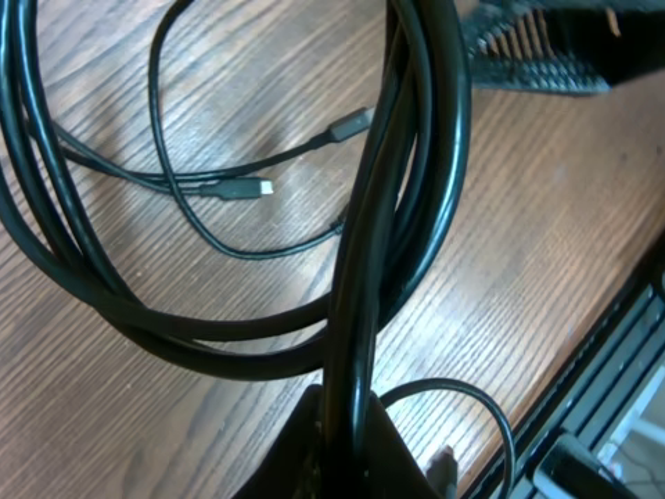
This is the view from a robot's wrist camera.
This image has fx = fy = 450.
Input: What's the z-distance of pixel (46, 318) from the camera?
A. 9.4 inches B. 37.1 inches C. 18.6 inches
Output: A
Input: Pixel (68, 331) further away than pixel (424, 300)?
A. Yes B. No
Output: B
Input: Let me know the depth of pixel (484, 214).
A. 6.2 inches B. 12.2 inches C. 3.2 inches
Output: B
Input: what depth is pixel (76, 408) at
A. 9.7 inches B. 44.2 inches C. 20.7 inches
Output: A
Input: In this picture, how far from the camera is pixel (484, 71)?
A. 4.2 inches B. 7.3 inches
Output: B
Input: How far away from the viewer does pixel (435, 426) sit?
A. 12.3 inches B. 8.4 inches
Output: A
